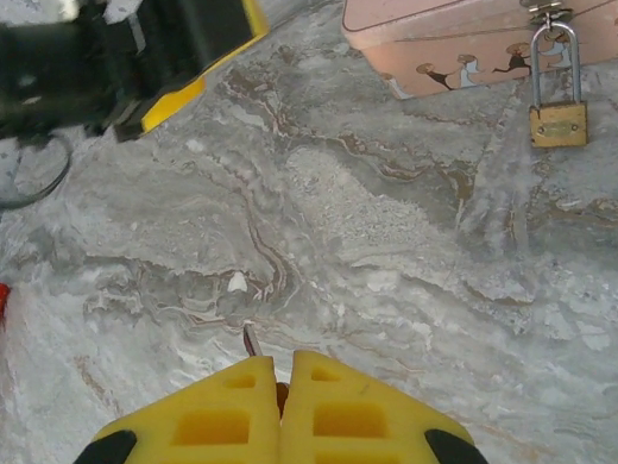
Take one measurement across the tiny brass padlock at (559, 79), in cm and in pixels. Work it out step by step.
True size ~ 7.2 cm
Edge pixels: (559, 22), (559, 146)
Size in pixels = 146 - 22 = 124 px
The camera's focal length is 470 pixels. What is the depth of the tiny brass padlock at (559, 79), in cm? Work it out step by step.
Distance = focal length * true size / size in pixels = 470 * 7.2 / 124 = 27.3 cm
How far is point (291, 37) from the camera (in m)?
0.48
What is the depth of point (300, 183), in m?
0.40
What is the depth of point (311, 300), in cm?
35.3
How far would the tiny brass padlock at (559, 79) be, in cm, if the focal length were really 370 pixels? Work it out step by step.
Distance = focal length * true size / size in pixels = 370 * 7.2 / 124 = 21.5 cm
